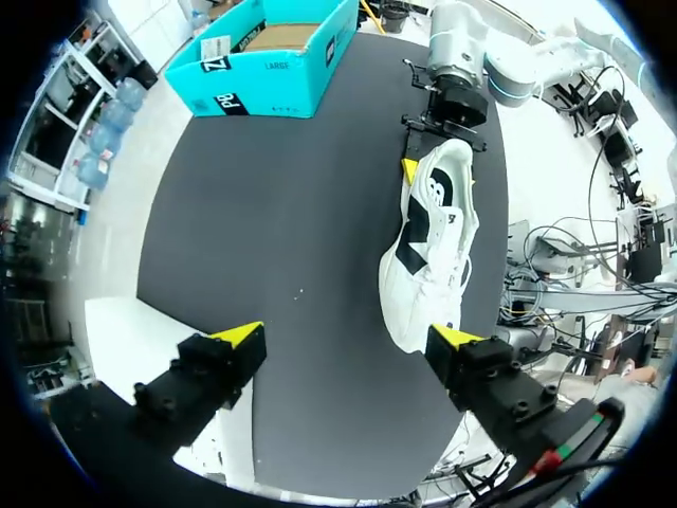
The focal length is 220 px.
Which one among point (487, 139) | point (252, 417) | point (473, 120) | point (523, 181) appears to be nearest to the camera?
point (473, 120)

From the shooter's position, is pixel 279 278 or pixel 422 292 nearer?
pixel 422 292

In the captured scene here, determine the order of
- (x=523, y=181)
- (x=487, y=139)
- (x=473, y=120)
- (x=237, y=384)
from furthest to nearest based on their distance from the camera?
(x=523, y=181) → (x=487, y=139) → (x=473, y=120) → (x=237, y=384)

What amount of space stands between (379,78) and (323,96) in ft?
0.44

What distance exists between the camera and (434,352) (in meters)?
0.09

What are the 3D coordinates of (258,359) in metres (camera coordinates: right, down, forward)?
(-0.040, 0.052, 0.091)

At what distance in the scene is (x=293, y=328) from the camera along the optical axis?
0.31m

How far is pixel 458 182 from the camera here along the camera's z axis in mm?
282

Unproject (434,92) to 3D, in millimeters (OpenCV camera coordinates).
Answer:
(137, -236, 253)

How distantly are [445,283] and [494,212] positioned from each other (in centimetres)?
22.4

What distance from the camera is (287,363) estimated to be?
0.31m

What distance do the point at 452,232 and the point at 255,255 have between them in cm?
27.8

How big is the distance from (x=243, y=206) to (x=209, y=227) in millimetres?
71

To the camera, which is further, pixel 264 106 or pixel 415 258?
pixel 264 106

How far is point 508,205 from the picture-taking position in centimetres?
34.9

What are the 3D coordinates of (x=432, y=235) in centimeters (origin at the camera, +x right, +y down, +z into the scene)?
(10.4, -1.7, 24.6)

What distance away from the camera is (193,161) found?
1.113ft

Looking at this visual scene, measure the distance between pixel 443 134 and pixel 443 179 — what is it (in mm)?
70

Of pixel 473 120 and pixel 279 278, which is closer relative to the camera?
pixel 473 120

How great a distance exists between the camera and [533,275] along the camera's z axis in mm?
792

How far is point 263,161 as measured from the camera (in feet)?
1.12

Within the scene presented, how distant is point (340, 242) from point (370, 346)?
0.538ft

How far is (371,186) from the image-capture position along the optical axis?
1.117 ft
